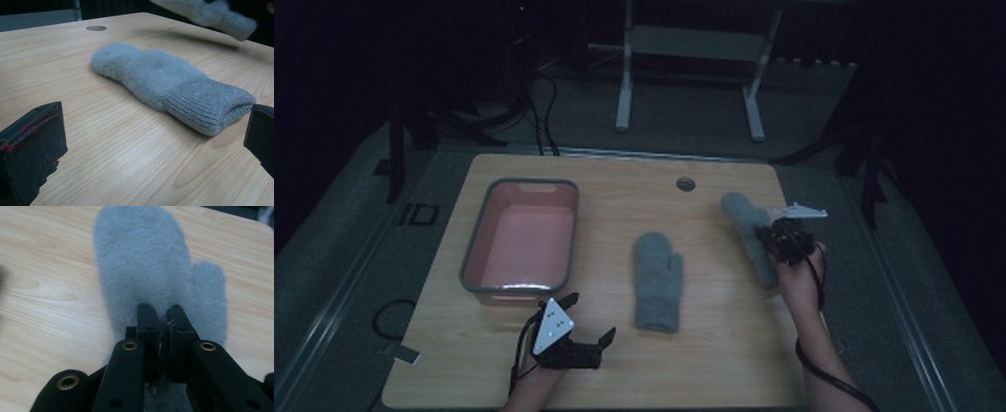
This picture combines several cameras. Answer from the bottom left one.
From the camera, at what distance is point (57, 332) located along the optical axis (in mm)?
188

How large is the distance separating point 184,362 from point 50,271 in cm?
20.9

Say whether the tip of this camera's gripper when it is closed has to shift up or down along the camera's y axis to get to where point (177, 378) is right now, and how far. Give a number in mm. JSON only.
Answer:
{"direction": "down", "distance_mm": 23}

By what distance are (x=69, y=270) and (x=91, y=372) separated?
0.420 feet

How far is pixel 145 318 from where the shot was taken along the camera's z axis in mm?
88

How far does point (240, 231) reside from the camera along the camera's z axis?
0.957 feet

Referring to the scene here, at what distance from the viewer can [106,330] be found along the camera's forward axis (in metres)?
0.192

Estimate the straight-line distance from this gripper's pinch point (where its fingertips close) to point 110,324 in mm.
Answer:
92

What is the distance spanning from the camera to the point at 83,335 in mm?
188

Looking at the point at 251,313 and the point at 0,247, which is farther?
the point at 0,247

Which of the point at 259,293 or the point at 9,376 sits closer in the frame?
the point at 9,376

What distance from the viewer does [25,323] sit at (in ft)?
0.629

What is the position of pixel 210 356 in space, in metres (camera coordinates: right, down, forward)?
(0.025, 0.016, 0.064)

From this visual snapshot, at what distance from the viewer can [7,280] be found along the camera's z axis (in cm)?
21.9

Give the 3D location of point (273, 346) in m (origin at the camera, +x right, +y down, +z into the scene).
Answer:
(0.144, 0.039, 0.192)

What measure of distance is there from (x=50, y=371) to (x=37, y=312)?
6.6 cm

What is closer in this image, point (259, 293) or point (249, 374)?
point (249, 374)

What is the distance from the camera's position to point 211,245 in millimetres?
270

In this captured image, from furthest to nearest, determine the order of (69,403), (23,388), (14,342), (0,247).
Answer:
(0,247)
(14,342)
(23,388)
(69,403)

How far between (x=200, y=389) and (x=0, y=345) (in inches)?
7.50

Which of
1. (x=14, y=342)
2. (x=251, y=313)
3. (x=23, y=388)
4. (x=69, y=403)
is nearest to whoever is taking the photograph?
(x=69, y=403)

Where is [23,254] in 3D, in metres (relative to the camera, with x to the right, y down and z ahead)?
(-0.147, -0.071, 0.241)

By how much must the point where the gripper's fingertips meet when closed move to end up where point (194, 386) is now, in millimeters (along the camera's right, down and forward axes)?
(12, 23, -41)

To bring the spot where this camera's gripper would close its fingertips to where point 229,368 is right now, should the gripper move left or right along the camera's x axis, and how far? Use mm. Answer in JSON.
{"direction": "right", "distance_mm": 18}

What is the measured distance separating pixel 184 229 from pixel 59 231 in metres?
0.186

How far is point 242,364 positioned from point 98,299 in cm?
16.3

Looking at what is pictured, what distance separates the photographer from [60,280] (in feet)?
0.730
